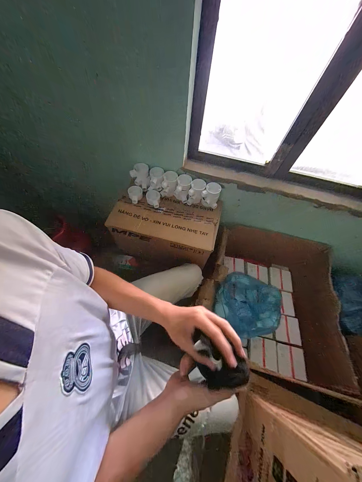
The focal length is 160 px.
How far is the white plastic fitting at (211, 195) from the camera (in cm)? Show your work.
Edge pixels: (214, 182), (207, 207)
Real span ≈ 12.1 cm
Span in pixels = sqrt((214 - 207)^2 + (207 - 182)^2) = 26 px
Depth = focal length * real span / span in pixels = 160 * 12.1 / 26 = 74.5 cm
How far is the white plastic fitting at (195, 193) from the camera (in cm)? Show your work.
Edge pixels: (198, 178), (190, 205)
Real span ≈ 13.2 cm
Span in pixels = sqrt((198 - 190)^2 + (205 - 178)^2) = 28 px
Depth = focal length * real span / span in pixels = 160 * 13.2 / 28 = 75.4 cm
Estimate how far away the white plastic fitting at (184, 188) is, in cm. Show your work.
Edge pixels: (186, 174), (180, 201)
Real span ≈ 13.1 cm
Span in pixels = sqrt((186 - 180)^2 + (201 - 174)^2) = 28 px
Depth = focal length * real span / span in pixels = 160 * 13.1 / 28 = 74.9 cm
